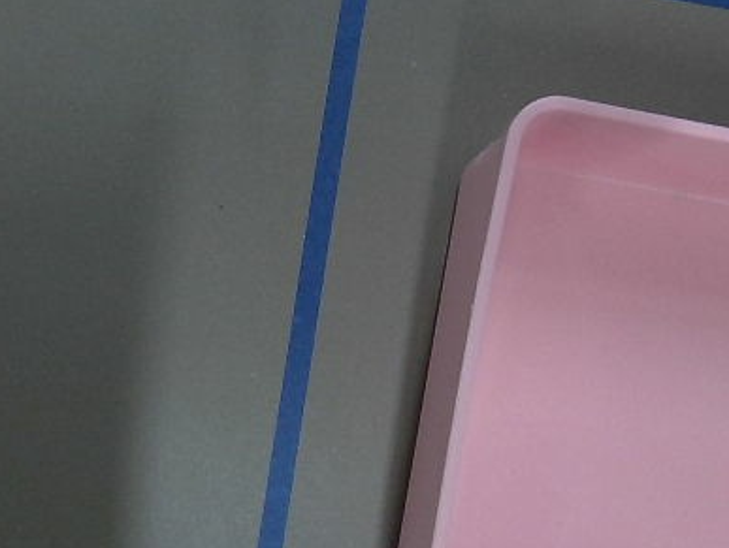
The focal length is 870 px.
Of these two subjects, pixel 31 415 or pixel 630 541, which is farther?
pixel 630 541

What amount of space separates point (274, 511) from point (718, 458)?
0.602 ft

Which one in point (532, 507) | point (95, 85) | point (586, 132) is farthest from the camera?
point (532, 507)

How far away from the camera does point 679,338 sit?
361 millimetres

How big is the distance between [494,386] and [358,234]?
82 mm

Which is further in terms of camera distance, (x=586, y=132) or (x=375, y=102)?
(x=375, y=102)

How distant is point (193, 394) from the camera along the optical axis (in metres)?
0.347

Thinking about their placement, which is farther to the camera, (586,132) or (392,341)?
(392,341)

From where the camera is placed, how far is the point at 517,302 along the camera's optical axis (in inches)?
13.91

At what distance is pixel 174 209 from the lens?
34.1 cm

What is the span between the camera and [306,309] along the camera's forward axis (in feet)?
1.145

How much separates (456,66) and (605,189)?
0.078 metres

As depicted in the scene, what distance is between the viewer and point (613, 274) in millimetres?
357

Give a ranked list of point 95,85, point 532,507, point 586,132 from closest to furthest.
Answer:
point 586,132, point 95,85, point 532,507

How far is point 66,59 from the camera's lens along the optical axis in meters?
0.333

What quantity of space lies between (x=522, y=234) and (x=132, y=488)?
18.5cm

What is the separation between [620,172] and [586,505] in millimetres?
136

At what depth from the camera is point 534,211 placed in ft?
1.152

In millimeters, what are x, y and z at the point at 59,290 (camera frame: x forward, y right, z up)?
(339, -119, -7)

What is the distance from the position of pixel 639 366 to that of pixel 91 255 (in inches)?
8.85

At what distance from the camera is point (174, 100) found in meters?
0.338

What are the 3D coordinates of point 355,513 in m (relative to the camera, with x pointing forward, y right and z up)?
(0.357, -0.004, -0.096)

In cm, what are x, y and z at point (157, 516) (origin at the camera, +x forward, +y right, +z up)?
(34.9, -8.2, -9.6)
